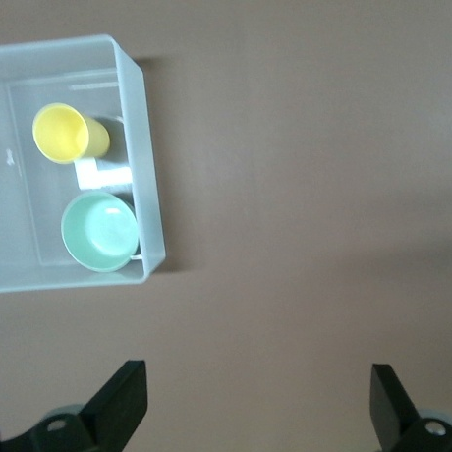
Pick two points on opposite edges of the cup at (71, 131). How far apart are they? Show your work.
True size: about 8.2 cm
Endpoints: (55, 162), (82, 113)
Size in pixels = sqrt((82 - 55)^2 + (162 - 113)^2) = 56 px
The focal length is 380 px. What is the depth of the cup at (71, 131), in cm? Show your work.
Depth = focal length * true size / size in pixels = 380 * 8.2 / 56 = 55.6 cm
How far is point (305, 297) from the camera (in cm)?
61.7
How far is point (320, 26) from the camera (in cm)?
55.2
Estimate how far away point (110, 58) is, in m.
0.53
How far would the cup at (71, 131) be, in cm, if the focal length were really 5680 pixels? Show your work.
Depth = focal length * true size / size in pixels = 5680 * 8.2 / 56 = 831.7 cm
